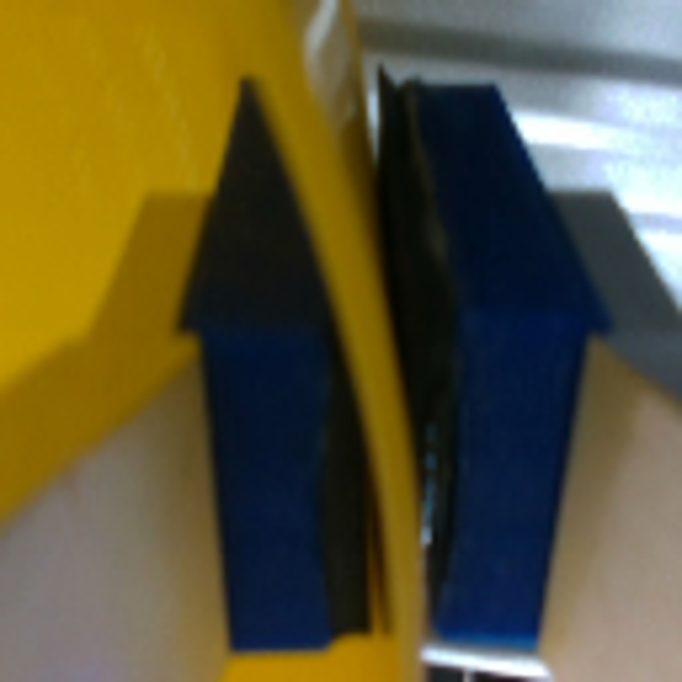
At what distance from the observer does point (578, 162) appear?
0.745 feet

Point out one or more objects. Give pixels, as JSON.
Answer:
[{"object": "grabber", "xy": [380, 402]}]

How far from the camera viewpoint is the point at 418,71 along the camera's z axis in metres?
0.223

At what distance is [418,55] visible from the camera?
222 millimetres

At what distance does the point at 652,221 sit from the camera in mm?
230

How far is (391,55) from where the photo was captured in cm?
22.2

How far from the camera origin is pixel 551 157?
0.227 meters

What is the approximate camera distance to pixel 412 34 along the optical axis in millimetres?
220

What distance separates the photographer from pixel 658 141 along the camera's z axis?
22.3 centimetres
